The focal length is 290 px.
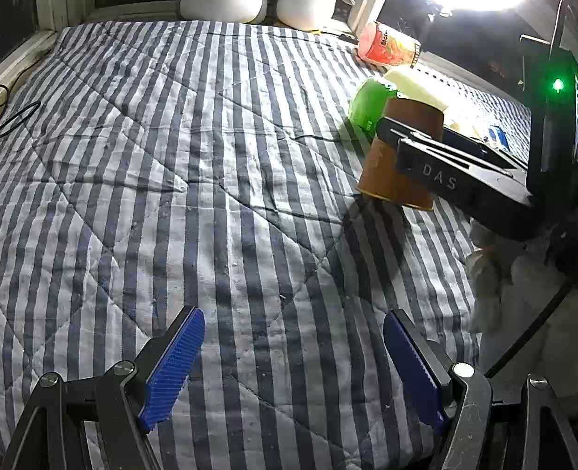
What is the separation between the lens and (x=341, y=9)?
53.8 cm

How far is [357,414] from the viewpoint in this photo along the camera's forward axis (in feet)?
0.545

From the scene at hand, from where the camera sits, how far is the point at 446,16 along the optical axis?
0.458 m

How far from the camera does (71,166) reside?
0.205m

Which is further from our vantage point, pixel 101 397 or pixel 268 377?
pixel 268 377

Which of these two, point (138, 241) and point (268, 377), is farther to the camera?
point (138, 241)

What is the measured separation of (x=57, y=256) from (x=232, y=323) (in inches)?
5.75

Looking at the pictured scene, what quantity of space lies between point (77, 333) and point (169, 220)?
0.361ft

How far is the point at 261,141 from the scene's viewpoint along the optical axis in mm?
271

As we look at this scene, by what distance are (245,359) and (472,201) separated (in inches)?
6.24

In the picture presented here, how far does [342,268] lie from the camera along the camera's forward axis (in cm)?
21.8

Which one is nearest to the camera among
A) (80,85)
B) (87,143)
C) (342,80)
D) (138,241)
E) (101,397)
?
(101,397)

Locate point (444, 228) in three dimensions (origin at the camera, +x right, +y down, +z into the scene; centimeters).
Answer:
(16.3, -0.7, 27.1)

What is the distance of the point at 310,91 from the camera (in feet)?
1.134

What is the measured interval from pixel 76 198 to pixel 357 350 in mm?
255

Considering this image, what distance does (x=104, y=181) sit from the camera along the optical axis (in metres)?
0.205

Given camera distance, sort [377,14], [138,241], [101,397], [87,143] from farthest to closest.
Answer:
[377,14] > [87,143] > [138,241] > [101,397]

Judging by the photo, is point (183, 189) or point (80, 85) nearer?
point (183, 189)

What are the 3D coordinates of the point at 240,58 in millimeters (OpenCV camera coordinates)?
(-72, -256, 357)

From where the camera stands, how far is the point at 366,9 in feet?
1.665

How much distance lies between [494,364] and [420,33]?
67.2cm

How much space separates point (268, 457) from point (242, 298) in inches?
4.33

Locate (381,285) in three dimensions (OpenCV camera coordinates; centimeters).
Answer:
(7.3, 4.1, 21.7)
